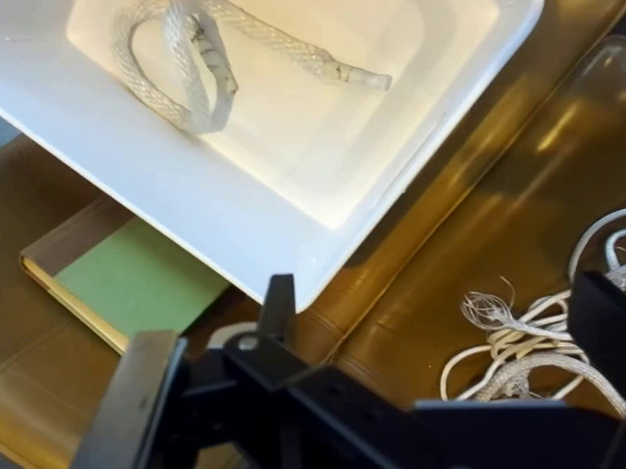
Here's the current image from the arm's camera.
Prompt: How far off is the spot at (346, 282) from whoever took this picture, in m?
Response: 0.54 meters

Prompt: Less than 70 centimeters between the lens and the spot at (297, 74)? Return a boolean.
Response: true

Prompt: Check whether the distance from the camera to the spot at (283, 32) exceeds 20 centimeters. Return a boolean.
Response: true

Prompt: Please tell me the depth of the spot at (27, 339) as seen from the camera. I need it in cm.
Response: 41 centimeters

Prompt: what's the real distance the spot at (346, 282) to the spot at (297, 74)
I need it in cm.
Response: 21 centimeters

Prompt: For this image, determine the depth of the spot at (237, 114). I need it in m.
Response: 0.52 meters

